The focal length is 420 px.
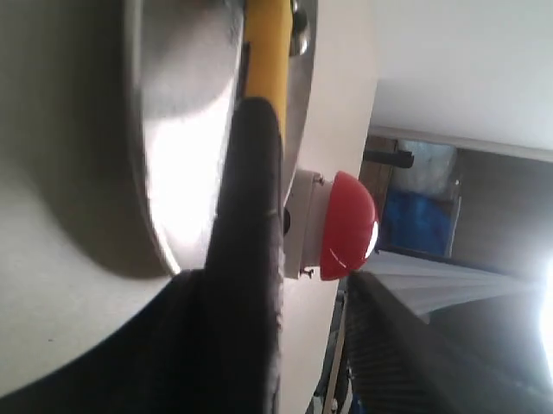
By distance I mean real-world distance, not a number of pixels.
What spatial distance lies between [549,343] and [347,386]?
29.53 inches

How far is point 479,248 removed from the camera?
3.448m

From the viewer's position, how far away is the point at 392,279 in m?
2.173

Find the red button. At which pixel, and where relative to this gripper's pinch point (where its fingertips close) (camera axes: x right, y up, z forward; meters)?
(349, 227), offset (0.054, 0.002, 0.197)

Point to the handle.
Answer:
(255, 216)

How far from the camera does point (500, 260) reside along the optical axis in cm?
340.2

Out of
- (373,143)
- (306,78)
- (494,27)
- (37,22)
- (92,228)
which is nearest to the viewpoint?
(37,22)

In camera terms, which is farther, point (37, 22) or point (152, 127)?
point (152, 127)

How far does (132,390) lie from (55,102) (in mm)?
81

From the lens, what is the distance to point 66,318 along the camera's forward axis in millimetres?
130

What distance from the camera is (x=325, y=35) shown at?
0.398m

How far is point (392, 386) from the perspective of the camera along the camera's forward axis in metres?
0.082

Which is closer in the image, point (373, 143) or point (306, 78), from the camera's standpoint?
point (306, 78)

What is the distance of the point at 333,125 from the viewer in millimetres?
537

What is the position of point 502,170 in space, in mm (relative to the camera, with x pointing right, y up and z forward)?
(1815, 140, 3428)

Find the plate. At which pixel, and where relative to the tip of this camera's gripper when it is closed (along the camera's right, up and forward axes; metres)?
(181, 129), offset (-0.040, 0.055, 0.053)

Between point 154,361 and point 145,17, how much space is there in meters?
0.110

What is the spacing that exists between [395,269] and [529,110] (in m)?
1.272

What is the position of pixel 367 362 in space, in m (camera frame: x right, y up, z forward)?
(0.021, -0.040, 0.099)

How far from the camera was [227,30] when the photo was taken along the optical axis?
0.198 metres
